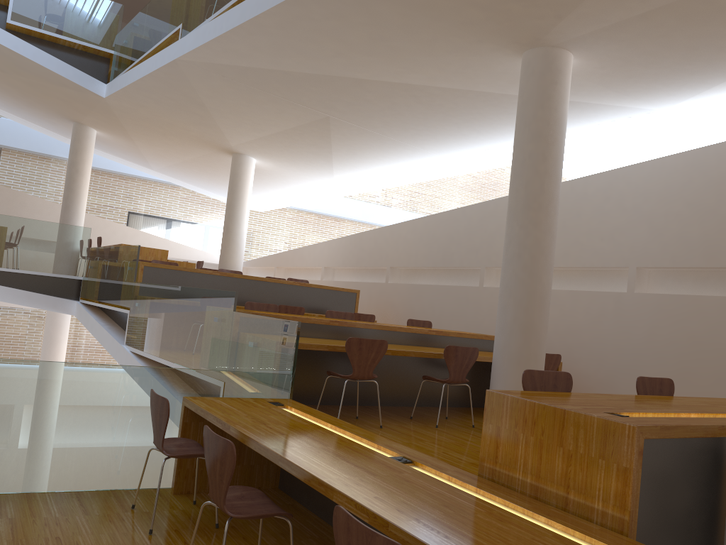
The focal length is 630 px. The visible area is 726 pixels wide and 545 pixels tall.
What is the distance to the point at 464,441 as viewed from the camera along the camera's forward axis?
4798mm

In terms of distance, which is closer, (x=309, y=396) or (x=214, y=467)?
(x=214, y=467)

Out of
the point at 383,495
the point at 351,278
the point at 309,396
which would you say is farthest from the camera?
the point at 351,278

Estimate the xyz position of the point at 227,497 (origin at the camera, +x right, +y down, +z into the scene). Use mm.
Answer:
(-607, 1008, 2824)

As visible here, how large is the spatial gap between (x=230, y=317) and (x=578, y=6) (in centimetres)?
363

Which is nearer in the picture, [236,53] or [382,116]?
[236,53]

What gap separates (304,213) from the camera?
43.4 feet

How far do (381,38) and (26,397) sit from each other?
4.05 meters

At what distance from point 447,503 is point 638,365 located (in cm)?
459

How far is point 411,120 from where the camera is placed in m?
7.90

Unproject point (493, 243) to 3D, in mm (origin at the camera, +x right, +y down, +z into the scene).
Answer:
(1691, -373, 8171)

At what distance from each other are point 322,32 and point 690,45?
121 inches

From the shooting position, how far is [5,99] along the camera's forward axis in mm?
12153

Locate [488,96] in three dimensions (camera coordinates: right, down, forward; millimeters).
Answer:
(1349, -1889, 6741)

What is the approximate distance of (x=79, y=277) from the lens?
31.7ft

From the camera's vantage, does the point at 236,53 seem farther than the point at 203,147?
No

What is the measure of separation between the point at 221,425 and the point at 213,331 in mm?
2305

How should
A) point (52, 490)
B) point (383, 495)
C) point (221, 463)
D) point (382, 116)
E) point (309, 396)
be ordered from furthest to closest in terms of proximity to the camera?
1. point (382, 116)
2. point (309, 396)
3. point (52, 490)
4. point (221, 463)
5. point (383, 495)

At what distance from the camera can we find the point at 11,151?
1327cm

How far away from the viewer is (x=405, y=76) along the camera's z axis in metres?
6.56

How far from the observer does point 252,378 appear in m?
4.31

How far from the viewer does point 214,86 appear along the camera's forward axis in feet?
26.1

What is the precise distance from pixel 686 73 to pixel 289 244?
370 inches
